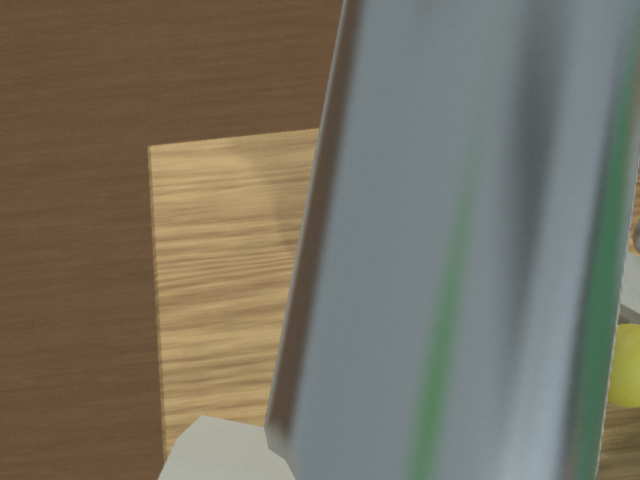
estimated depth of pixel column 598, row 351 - 7.2 inches
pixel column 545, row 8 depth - 7.1 inches
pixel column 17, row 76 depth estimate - 77.4 inches
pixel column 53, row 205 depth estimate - 71.2 inches
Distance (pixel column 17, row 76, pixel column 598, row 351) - 74.9 inches
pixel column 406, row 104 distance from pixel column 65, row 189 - 67.0 inches
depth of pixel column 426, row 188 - 7.0 inches
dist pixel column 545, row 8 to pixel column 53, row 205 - 66.8 inches
